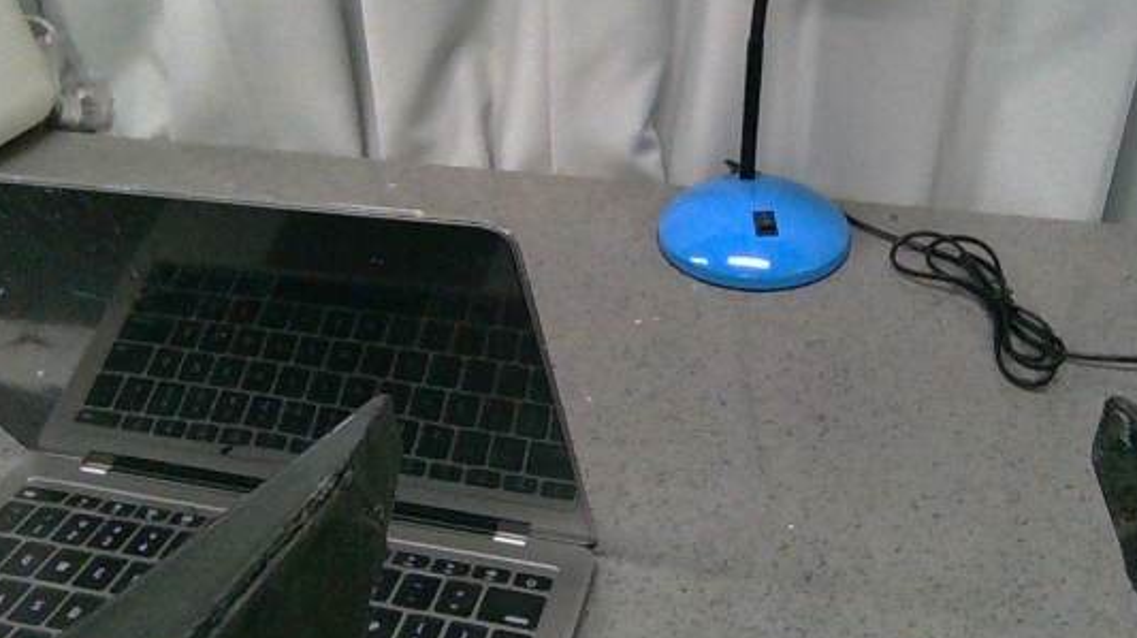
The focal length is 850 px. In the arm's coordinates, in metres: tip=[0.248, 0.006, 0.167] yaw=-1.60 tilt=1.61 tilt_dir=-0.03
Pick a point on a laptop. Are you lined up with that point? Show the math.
Laptop: at (235, 325)
Spot straight below the gripper: below the picture
Gap right in the picture ≈ -0.167 m
Gap up in the picture ≈ 0.177 m
Picture right, in the arm's axes = (cos(yaw), sin(yaw)) = (cos(-1.60), sin(-1.60)) = (-0.029, -1.000)
Picture up, in the arm's axes = (-sin(yaw), cos(yaw)) = (1.000, -0.029)
Move = gap right · picture right + gap up · picture up = -0.167 · (-0.029, -1.000) + 0.177 · (1.000, -0.029) = (0.182, 0.162) m
Goal = tip + move = (0.248, 0.006) + (0.182, 0.162) = (0.430, 0.168) m
Distance to move = √(0.182² + 0.162²) = 0.244 m
Lined up (within 0.02 m)? 0.244 ≥ 0.02, so no
